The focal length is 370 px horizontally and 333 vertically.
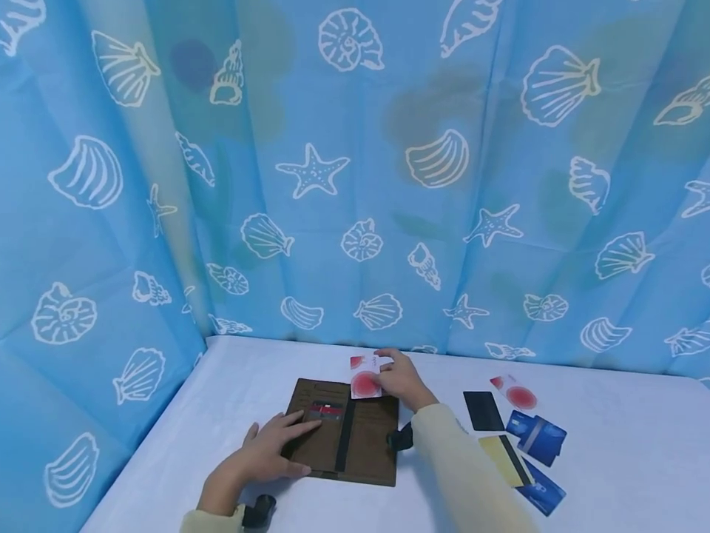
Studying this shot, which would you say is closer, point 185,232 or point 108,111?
point 108,111

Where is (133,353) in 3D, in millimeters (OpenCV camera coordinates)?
(-339, 148, 575)

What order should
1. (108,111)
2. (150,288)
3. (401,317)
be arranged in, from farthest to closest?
(401,317) > (150,288) > (108,111)

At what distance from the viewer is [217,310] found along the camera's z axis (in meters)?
0.776

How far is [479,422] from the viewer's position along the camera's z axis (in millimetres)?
617

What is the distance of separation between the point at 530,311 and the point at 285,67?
0.584 metres

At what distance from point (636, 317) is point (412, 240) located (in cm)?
45.7

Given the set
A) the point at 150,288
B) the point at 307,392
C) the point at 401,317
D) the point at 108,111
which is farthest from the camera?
the point at 401,317

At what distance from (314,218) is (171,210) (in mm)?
262

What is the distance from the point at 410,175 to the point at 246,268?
1.170ft

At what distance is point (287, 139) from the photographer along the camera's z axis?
0.537 m

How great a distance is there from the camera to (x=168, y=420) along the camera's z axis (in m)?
0.625

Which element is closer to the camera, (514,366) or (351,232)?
(351,232)

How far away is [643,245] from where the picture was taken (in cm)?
58.7

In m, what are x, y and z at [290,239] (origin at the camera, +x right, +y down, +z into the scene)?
(-0.108, -0.051, 0.624)

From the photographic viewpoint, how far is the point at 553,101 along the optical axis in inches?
18.43

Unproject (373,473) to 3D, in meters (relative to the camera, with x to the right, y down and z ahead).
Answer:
(0.028, 0.339, 0.541)

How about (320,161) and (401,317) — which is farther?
(401,317)

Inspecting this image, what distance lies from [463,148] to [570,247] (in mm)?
255

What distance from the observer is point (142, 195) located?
55.6 cm

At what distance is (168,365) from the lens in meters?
0.656

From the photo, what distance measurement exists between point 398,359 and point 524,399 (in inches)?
9.81

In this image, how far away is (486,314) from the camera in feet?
2.281
